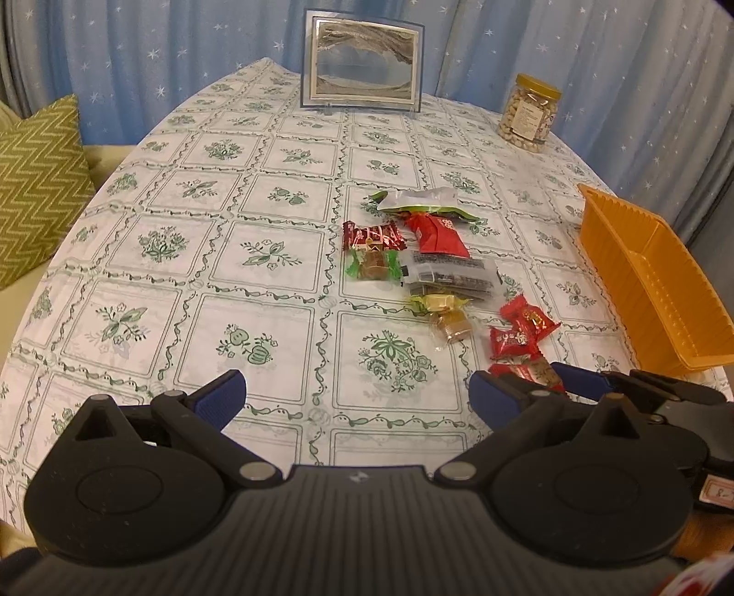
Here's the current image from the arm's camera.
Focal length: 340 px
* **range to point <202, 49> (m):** 0.642
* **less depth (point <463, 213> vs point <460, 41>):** point <463, 213>
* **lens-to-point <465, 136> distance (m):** 0.539
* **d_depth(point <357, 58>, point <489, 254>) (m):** 0.145
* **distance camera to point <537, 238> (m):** 0.364
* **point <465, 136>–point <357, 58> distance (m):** 0.231
